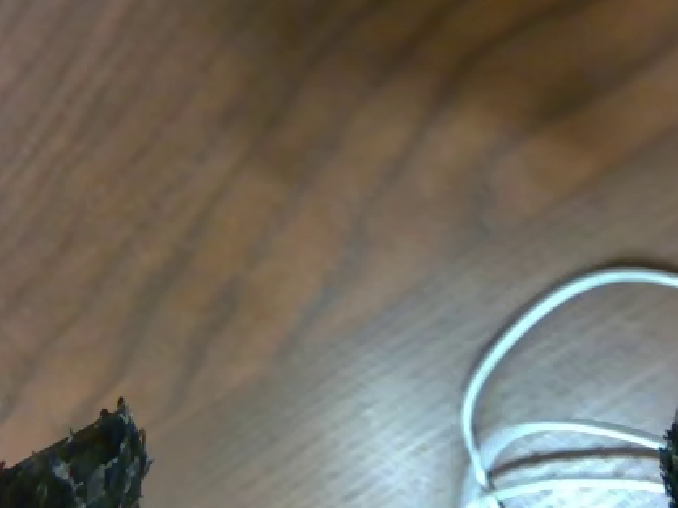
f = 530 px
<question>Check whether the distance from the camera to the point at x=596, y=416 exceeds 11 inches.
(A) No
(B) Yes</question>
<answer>A</answer>
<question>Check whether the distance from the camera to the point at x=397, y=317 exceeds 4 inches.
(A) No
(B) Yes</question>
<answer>B</answer>
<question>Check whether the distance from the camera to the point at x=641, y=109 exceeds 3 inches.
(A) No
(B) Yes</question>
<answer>B</answer>
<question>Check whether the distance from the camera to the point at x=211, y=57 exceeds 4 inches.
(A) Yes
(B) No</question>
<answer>A</answer>
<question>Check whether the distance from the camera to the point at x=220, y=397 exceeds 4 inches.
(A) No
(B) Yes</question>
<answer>B</answer>
